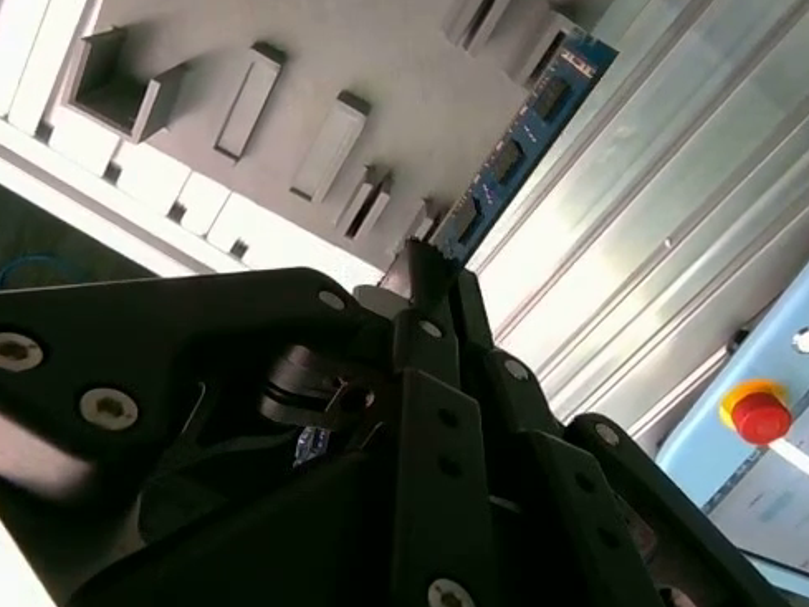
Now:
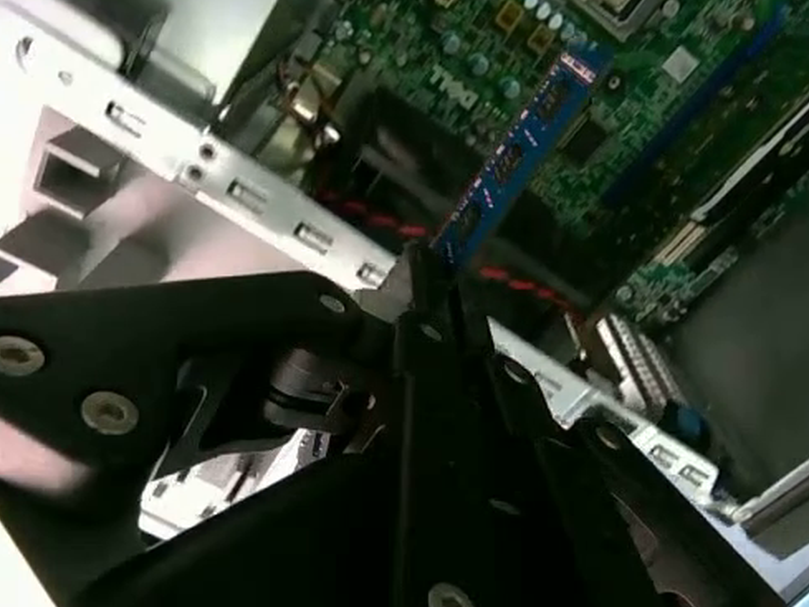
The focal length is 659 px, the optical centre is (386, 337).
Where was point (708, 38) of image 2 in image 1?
out of view
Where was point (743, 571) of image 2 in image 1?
on the gripper
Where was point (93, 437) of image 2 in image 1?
on the gripper
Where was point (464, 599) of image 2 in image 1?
on the gripper
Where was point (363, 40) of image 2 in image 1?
out of view
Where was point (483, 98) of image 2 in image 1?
out of view
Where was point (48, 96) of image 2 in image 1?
out of view
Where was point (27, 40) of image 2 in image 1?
out of view
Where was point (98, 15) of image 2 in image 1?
out of view
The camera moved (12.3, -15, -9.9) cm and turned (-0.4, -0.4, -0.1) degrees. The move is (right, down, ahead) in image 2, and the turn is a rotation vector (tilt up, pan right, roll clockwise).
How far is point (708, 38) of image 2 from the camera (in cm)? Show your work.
In image 1: out of view, so can't triangulate
Estimated depth ≈ 29.7 cm
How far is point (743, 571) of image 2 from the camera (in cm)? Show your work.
In image 1: it moves with the camera, so can't triangulate
Estimated depth ≈ 10.3 cm
